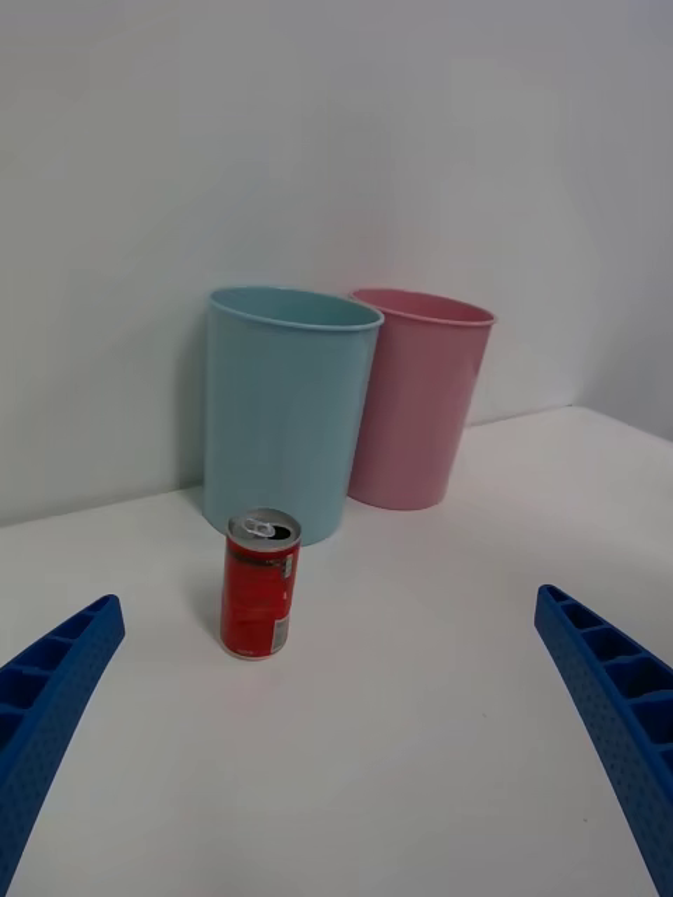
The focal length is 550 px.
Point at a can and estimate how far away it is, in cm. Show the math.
Location: (261, 587)
Edges: (255, 659), (265, 509)
Apparent span = √((265 - 255)² + (659 - 509)²) = 150 px
True span ≈ 11.0 cm
Depth = focal length · true span / apparent span = 550 · 11.0 / 150 = 40.3 cm
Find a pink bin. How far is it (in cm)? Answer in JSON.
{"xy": [417, 401], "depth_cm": 57.8}
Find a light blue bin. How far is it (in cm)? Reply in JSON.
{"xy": [288, 415], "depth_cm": 48.1}
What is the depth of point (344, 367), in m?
0.475
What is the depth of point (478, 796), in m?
0.320
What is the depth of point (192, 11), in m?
0.437
